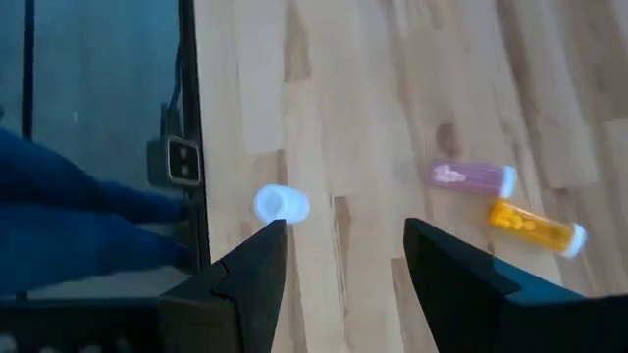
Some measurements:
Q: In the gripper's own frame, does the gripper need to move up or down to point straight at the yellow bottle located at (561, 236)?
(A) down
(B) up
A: A
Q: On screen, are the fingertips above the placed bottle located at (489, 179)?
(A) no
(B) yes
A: A
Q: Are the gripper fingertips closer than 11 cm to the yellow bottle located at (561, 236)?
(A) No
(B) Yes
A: A
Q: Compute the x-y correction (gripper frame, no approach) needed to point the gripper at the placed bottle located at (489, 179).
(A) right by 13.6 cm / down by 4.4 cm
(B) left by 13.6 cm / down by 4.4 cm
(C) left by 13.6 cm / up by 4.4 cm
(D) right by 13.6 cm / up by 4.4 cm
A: A
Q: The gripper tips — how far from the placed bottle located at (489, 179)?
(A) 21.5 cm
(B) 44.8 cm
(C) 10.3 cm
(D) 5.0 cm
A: A
